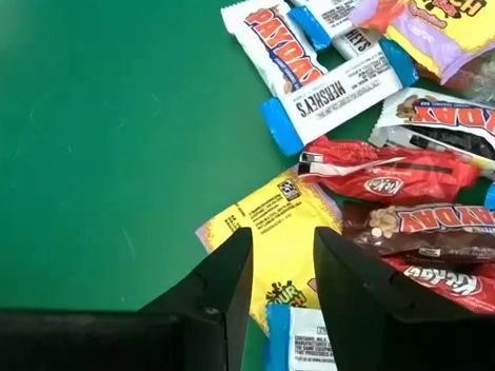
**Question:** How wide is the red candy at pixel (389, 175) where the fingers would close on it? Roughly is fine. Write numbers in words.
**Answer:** three centimetres

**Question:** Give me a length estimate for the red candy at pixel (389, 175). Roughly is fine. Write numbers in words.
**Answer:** nine centimetres

